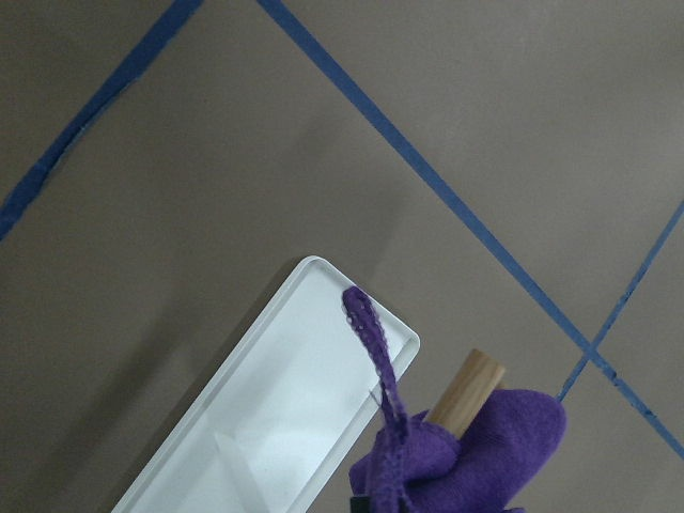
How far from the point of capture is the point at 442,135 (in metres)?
0.32

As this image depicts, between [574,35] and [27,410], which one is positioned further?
[574,35]

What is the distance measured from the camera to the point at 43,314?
24.5 centimetres

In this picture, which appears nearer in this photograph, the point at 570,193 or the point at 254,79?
the point at 254,79

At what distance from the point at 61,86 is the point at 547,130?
12.19 inches

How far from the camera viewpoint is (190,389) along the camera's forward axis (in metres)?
0.28

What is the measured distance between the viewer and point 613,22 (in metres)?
0.37

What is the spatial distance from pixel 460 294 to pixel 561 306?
0.11 metres

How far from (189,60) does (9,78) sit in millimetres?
80

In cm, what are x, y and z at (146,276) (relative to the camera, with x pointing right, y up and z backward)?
(-10.3, -0.9, -26.2)

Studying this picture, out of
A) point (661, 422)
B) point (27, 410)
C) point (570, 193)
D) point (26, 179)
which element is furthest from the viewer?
point (661, 422)

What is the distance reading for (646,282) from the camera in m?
0.45

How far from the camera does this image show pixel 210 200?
0.27 meters

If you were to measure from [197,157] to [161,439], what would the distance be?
0.16 m

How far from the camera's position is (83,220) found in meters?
0.24

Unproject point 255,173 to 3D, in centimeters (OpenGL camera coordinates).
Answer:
(-4.8, 4.8, -27.6)

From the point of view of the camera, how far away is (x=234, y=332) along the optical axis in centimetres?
28.9

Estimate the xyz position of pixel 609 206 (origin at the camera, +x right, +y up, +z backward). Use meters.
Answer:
(0.219, 0.043, -0.408)

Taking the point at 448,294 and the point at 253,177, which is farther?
the point at 448,294

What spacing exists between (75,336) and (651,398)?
51.3cm

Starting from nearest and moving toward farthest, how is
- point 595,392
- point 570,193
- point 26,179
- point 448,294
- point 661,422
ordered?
point 26,179 → point 448,294 → point 570,193 → point 595,392 → point 661,422

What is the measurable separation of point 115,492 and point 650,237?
45.6 centimetres

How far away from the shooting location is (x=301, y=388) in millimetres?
315
